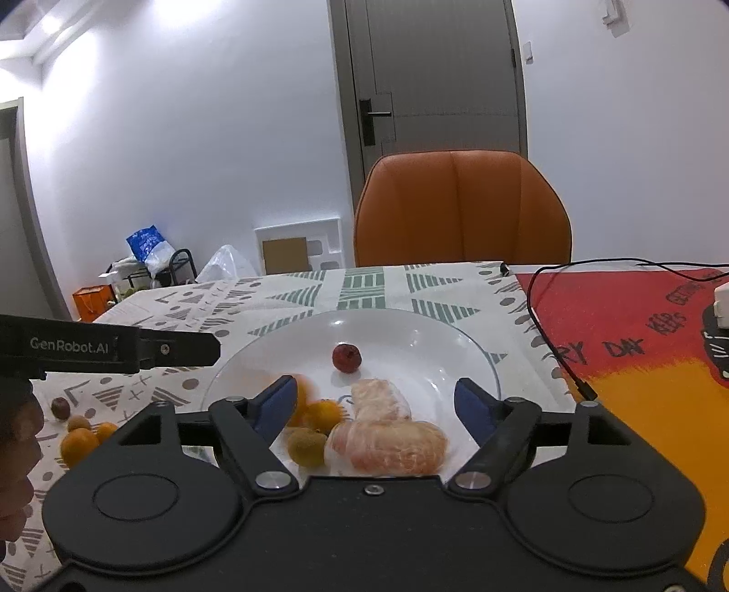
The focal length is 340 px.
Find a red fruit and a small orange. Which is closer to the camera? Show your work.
Red fruit: at (345, 356), depth ≈ 27.5 cm
Small orange: at (105, 428), depth ≈ 20.8 cm
Depths: 20.8 < 27.5
Closer: small orange
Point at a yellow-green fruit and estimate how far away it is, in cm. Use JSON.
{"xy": [305, 445], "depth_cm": 19.2}
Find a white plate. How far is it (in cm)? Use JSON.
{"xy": [421, 354], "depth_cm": 26.7}
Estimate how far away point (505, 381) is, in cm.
25.1
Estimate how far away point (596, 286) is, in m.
0.39
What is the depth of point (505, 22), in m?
1.14
